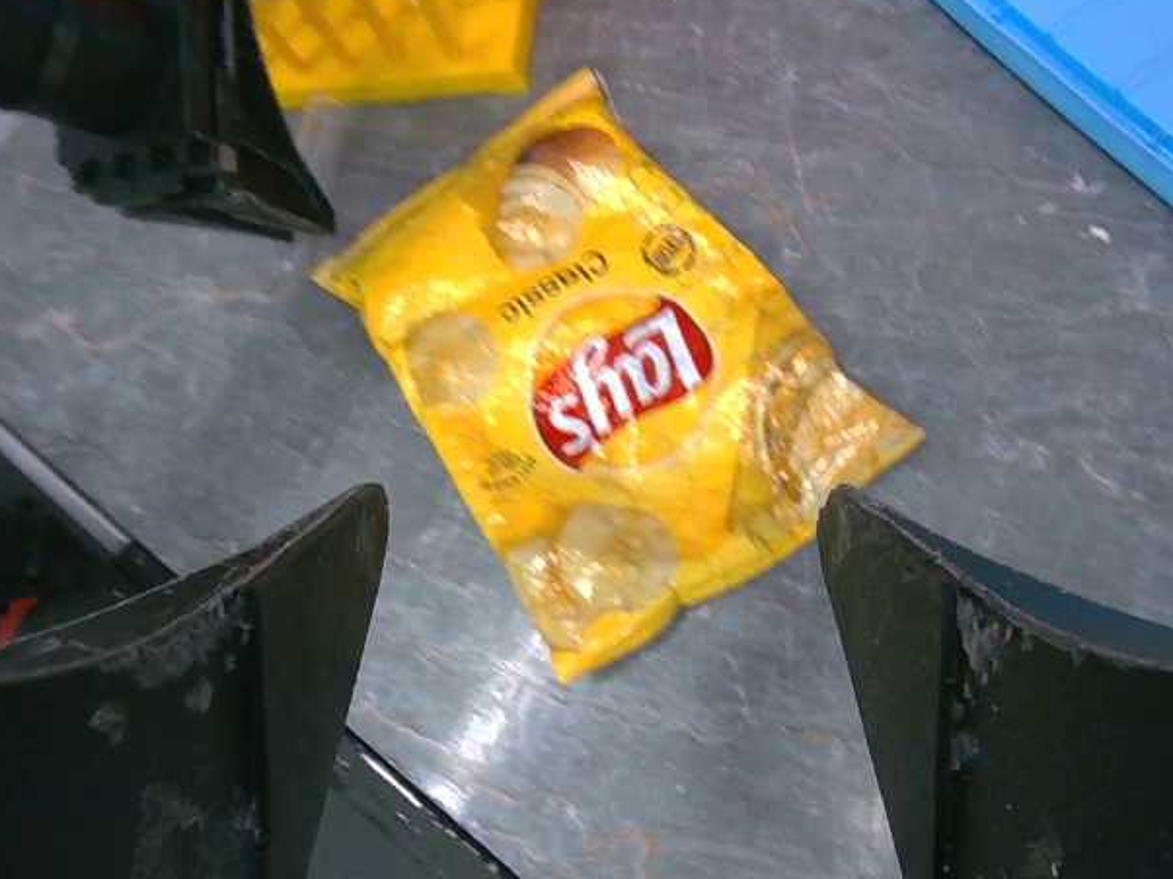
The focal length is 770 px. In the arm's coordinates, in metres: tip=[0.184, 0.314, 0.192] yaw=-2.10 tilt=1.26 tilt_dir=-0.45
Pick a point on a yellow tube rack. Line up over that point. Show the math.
Yellow tube rack: at (412, 32)
Where the gripper would land: (705, 603)
Offset right in the picture ~ -0.145 m
Offset up in the picture ~ 0.316 m
Picture right, in the arm's axes = (cos(yaw), sin(yaw)) = (cos(-2.10), sin(-2.10)) = (-0.505, -0.863)
Picture up, in the arm's axes = (-sin(yaw), cos(yaw)) = (0.863, -0.505)
Move = offset right * picture right + offset up * picture up = -0.145 * (-0.505, -0.863) + 0.316 * (0.863, -0.505) = (0.346, -0.034) m
Target = tip + move = (0.184, 0.314) + (0.346, -0.034) = (0.530, 0.280) m
Length of the move = sqrt(0.346**2 + (-0.034)**2) = 0.348 m
Lined up already (within 0.02 m)? 0.348 >= 0.02, so no
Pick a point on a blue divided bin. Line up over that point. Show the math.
Blue divided bin: at (1117, 30)
Where the gripper would land: (705, 603)
Offset right in the picture ~ 0.202 m
Offset up in the picture ~ 0.248 m
Picture right, in the arm's axes = (cos(yaw), sin(yaw)) = (cos(-2.10), sin(-2.10)) = (-0.505, -0.863)
Picture up, in the arm's axes = (-sin(yaw), cos(yaw)) = (0.863, -0.505)
Move = offset right * picture right + offset up * picture up = 0.202 * (-0.505, -0.863) + 0.248 * (0.863, -0.505) = (0.112, -0.300) m
Target = tip + move = (0.184, 0.314) + (0.112, -0.300) = (0.296, 0.014) m
Length of the move = sqrt(0.112**2 + (-0.300)**2) = 0.320 m
Lined up already (within 0.02 m)? 0.320 >= 0.02, so no
